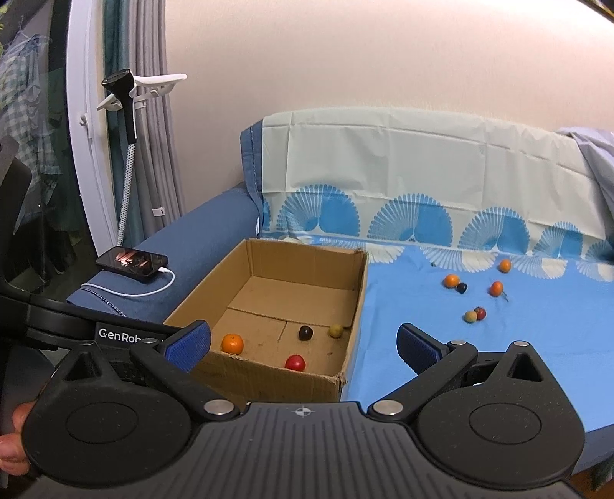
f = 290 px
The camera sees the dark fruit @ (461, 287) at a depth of 626 millimetres.
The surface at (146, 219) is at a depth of 962 millimetres.
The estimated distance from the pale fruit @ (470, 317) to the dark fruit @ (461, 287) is 109 millimetres.
